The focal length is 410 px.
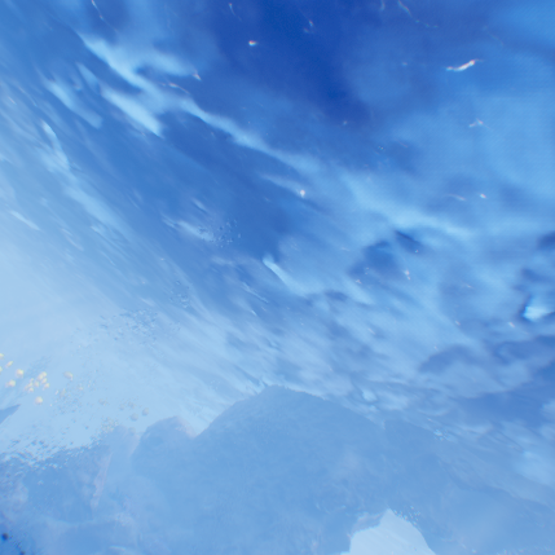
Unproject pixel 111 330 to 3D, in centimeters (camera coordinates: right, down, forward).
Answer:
(-1607, 517, 3885)

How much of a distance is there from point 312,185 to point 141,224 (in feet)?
31.1

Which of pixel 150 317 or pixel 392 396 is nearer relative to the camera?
pixel 392 396

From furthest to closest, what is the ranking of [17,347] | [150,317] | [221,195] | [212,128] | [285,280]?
[17,347]
[150,317]
[285,280]
[221,195]
[212,128]

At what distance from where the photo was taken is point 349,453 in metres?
19.2

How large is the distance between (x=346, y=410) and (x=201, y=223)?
40.0ft

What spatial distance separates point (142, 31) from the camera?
929 centimetres

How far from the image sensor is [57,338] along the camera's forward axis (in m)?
49.0

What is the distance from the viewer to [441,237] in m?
9.44

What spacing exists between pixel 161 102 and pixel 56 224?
624 inches

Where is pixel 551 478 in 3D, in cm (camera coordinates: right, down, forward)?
(963, 711, 1522)

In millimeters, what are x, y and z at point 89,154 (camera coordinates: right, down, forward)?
(-6931, -4500, 14855)

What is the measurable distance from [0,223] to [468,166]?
33120 millimetres

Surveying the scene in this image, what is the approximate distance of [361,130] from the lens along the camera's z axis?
839cm

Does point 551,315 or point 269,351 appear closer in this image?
point 551,315

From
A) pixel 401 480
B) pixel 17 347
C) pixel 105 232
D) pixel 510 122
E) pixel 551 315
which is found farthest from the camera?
pixel 17 347

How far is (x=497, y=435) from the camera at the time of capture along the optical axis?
49.0 ft

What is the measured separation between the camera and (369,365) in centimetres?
1599

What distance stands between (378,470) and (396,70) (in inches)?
673

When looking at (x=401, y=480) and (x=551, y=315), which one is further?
(x=401, y=480)

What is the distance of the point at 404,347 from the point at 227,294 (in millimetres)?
7752

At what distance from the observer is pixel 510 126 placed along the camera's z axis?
6.98 m

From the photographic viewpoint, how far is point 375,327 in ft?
45.0
